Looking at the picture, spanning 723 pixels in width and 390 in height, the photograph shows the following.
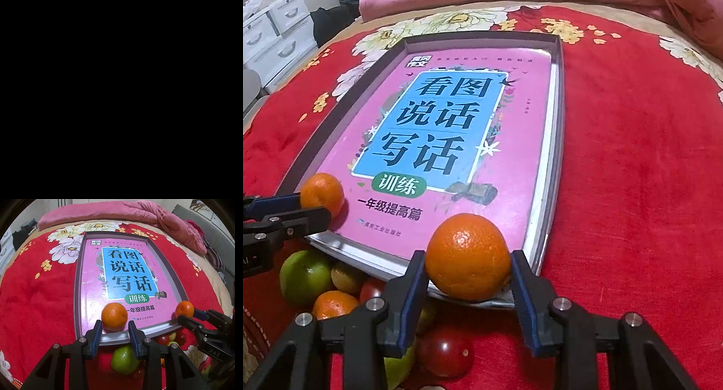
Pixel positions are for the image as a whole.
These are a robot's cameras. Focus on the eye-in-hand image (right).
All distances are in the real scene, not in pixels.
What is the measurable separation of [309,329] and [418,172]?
0.152 metres

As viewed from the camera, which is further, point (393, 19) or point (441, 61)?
point (393, 19)

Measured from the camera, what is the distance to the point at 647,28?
1.141 ft

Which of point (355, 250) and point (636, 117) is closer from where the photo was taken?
point (355, 250)

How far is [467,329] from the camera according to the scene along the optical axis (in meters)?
0.130

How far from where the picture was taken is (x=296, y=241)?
0.576 feet

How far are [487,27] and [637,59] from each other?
23.9cm

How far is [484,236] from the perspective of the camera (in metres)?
0.108

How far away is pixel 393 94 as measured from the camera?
266mm

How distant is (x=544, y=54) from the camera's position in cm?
27.1

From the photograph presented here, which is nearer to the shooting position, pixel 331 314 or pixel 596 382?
pixel 596 382

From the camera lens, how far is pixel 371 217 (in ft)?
0.578

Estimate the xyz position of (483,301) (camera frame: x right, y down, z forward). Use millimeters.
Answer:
(1, 51, 109)

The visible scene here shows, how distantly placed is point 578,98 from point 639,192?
4.57 inches

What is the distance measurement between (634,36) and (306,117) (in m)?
0.534

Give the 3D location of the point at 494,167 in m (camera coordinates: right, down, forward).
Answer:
(0.009, -0.021, 0.188)

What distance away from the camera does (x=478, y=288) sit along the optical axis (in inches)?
4.04

